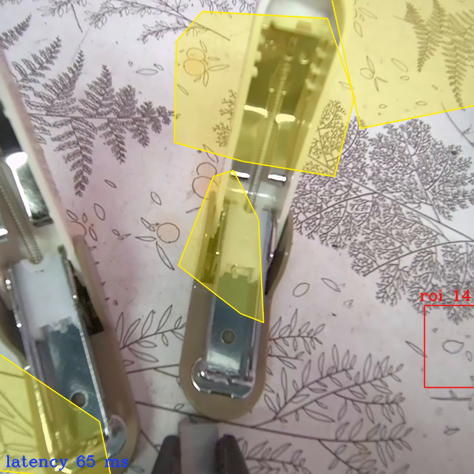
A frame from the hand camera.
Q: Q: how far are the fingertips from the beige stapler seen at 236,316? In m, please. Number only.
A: 0.040
